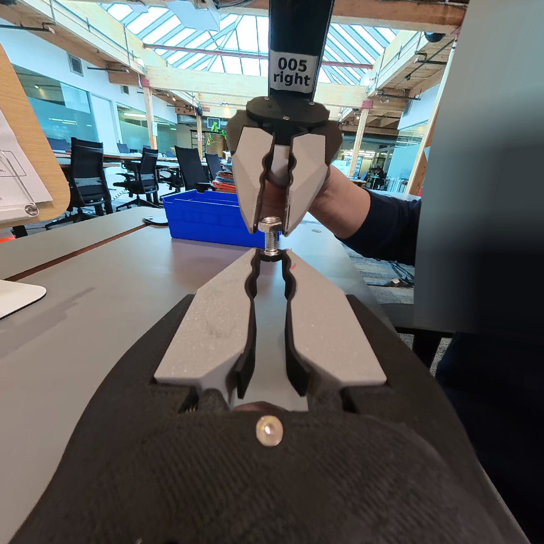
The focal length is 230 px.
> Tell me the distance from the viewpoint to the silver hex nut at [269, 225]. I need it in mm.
130 mm
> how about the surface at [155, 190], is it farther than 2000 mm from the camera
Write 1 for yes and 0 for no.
1
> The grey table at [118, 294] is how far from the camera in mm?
346 mm
